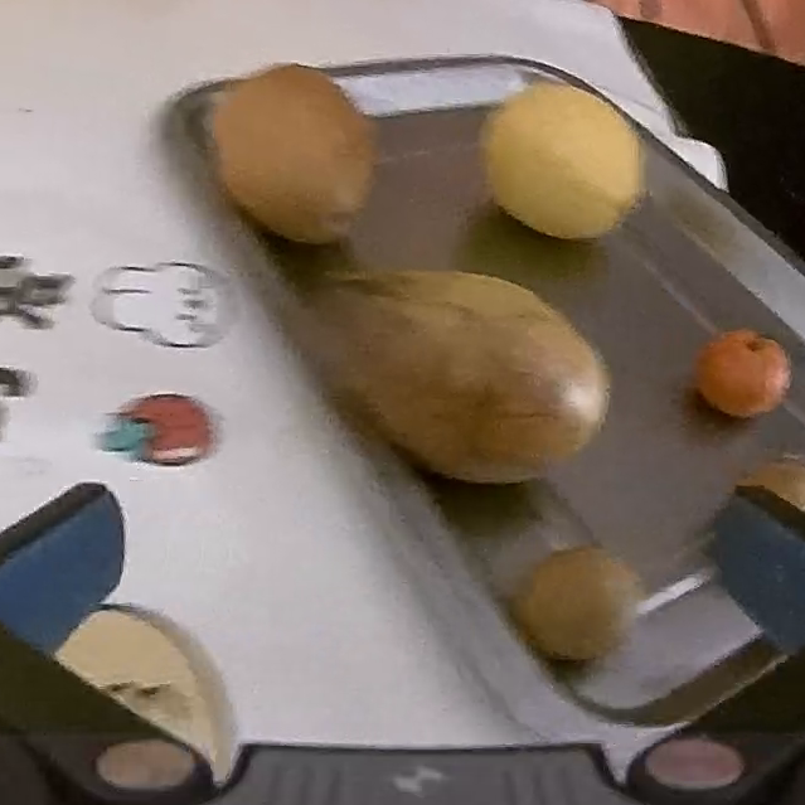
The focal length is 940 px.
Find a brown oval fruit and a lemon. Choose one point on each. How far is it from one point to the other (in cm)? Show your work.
Brown oval fruit: pixel (296, 151), depth ≈ 29.8 cm
Lemon: pixel (562, 158), depth ≈ 32.6 cm
Offset in the image plane ≈ 9.0 cm
Depth offset = 32.6 - 29.8 = 2.8 cm
Distance = √(offset in the image plane² + depth offset²) = √(9.0² + 2.8²) = 9.4 cm
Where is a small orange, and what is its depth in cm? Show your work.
Location: (743, 368)
Edge pixels: (743, 330), (743, 417)
Size in pixels = 417 - 330 = 87 px
Physical size ≈ 2.8 cm
Distance from the camera = focal length × physical size / size in pixels = 940 × 2.8 / 87 = 30.3 cm
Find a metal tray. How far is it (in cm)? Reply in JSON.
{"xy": [688, 271], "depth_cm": 35.6}
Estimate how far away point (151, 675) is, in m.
0.18
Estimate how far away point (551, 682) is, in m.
0.19
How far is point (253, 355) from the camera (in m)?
0.27
